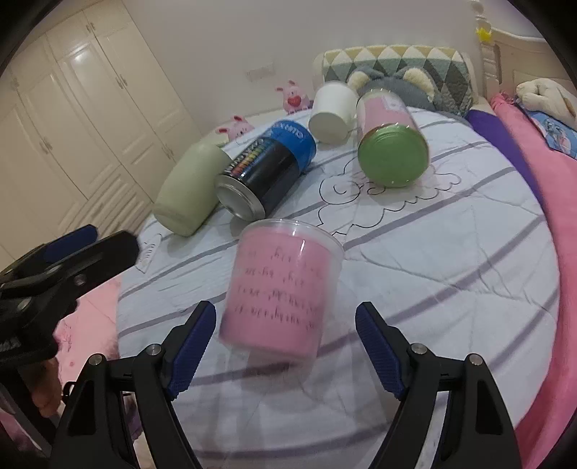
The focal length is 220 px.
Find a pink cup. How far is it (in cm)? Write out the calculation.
Location: (287, 262)
Edges: (267, 353), (298, 221)
Span in pixels = √((298 − 267)² + (353 − 221)²) = 136 px
Physical span ≈ 6.8 cm
Depth = focal length × physical span / span in pixels = 220 × 6.8 / 136 = 11.0 cm
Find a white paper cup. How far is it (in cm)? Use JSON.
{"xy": [335, 100], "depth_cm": 24.5}
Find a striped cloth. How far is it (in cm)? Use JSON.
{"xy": [453, 256], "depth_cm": 12.3}
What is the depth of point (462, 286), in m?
0.108
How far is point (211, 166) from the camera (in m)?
0.241
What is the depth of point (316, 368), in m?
0.117
